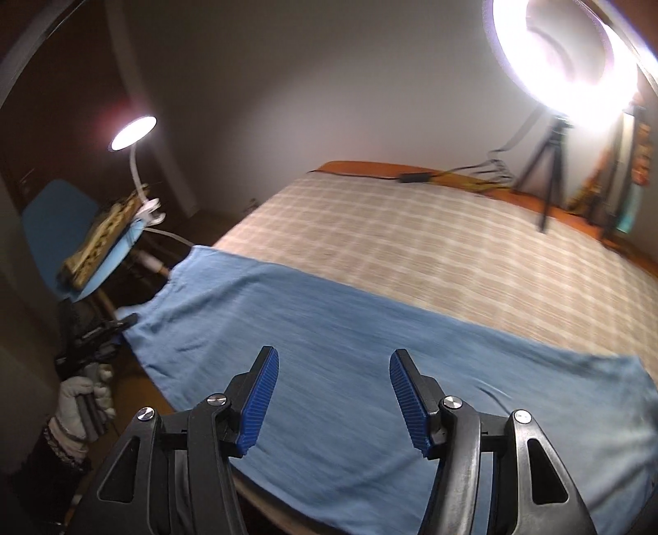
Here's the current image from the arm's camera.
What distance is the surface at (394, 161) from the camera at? It's roughly 21.0 inches from the lens.
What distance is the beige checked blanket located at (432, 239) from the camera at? It's roughly 14.4 inches from the lens.
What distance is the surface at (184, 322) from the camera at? It's roughly 12.7 inches from the lens.
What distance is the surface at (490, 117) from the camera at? It's roughly 12.2 inches from the lens.
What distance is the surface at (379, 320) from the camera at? It's roughly 10.6 inches from the lens.
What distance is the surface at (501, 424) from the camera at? It's roughly 2.3 inches from the lens.
